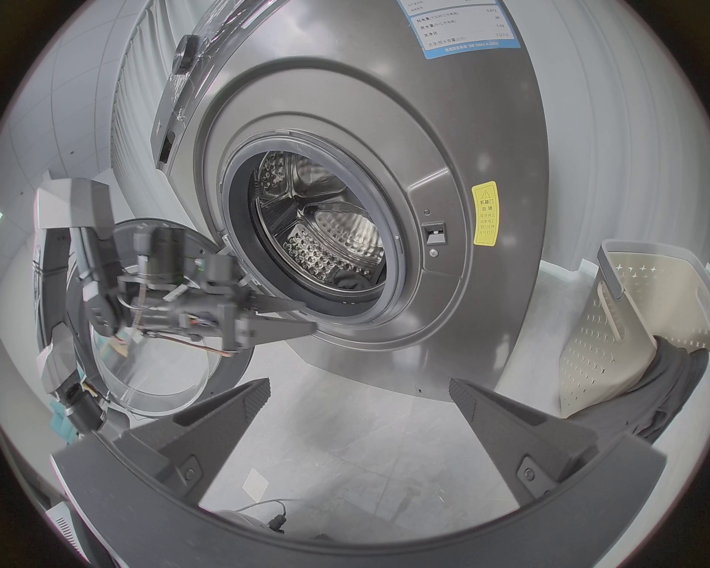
Please tell me the depth of pixel [499, 182] as seen from the camera.
Options: 11 cm | 18 cm
-> 11 cm
How far does pixel [320, 365] lie from the point of view of this shot?
Options: 138 cm | 92 cm | 61 cm
-> 61 cm
Does pixel [304, 270] or pixel [410, 197] sit farther from the camera?
Options: pixel [410, 197] | pixel [304, 270]
-> pixel [304, 270]
Please report the distance between the lens and pixel [454, 433].
Options: 17 cm | 36 cm
-> 36 cm
How far does the camera sit from pixel [467, 149]?
Options: 22 cm | 94 cm | 46 cm | 11 cm
-> 11 cm
the depth at pixel [264, 121]?
Options: 24 cm | 7 cm | 10 cm | 16 cm
-> 16 cm
What's the 3D distance pixel [320, 365] to pixel [304, 270]?
Options: 10 cm | 35 cm | 66 cm | 19 cm
-> 35 cm
